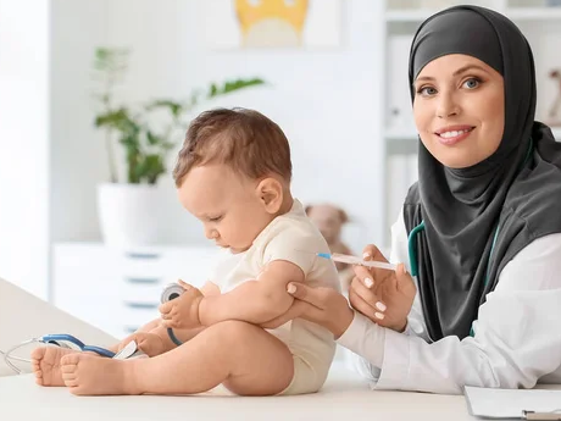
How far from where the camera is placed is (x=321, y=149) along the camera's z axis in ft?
14.9

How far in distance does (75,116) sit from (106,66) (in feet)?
0.82

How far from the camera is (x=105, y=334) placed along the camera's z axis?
6.92ft

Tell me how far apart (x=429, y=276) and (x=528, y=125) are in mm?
300

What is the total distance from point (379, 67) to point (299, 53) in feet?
1.76

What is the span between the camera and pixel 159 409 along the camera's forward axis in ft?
4.82

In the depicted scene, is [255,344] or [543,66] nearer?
[255,344]

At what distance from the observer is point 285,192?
1.65m

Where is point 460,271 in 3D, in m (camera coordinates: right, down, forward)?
(0.29, 0.10, 1.80)

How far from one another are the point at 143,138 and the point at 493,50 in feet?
10.2

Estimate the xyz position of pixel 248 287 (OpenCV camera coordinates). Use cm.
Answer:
(-4, 10, 152)

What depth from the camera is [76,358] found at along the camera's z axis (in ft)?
5.14

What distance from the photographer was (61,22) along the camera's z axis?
4447mm

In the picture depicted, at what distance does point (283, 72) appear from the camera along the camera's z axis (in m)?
4.57

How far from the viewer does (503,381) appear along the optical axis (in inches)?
63.4

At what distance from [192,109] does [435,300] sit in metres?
2.92

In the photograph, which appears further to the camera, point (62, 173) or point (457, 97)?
point (62, 173)

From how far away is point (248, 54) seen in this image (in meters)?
4.60

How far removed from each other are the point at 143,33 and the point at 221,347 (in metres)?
3.39

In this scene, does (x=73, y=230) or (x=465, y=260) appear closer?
(x=465, y=260)

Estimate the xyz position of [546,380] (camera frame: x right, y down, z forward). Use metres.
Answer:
(0.42, 0.27, 1.77)
